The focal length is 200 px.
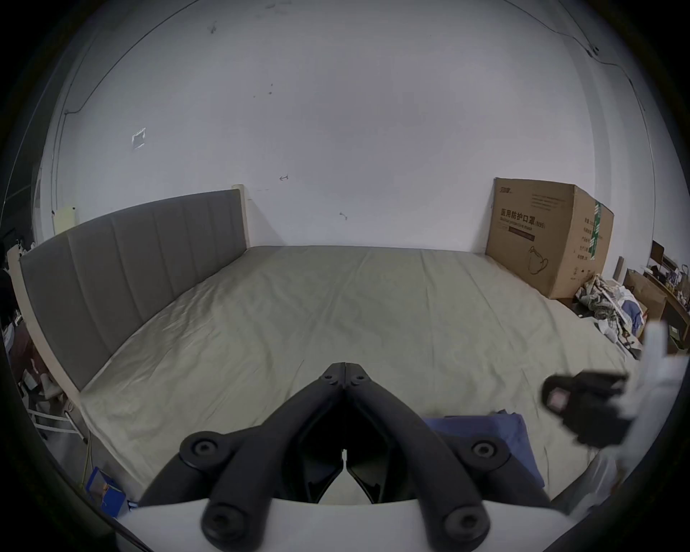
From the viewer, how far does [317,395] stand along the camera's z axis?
76mm

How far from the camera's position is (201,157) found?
946 mm

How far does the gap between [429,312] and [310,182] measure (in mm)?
893

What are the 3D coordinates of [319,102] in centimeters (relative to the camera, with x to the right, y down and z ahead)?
(-13.8, -93.1, 82.2)

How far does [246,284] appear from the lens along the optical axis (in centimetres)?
68.2

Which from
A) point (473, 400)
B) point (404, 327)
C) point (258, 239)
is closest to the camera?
point (473, 400)

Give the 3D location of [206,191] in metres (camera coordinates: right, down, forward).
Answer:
(-0.893, -0.554, 1.041)

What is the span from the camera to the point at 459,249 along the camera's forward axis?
3.685ft

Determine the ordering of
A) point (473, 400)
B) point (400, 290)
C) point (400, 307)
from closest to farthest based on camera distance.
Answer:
point (473, 400) < point (400, 307) < point (400, 290)

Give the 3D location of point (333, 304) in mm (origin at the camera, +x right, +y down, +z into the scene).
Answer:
(-33, 79, 567)

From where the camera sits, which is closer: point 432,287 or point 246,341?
point 246,341

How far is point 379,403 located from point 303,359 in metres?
0.341

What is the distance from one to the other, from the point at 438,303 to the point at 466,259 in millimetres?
564

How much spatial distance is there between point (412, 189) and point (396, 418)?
44.61 inches

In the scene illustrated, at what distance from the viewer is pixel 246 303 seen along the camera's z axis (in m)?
0.559

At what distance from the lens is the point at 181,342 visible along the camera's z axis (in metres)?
0.378

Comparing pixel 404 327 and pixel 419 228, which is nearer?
pixel 404 327

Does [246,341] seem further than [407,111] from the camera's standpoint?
No

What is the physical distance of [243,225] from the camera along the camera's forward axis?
1051mm

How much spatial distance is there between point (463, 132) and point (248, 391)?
1417mm

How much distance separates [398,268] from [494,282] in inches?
16.81

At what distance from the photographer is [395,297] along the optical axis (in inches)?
23.82

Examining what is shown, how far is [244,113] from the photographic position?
839mm
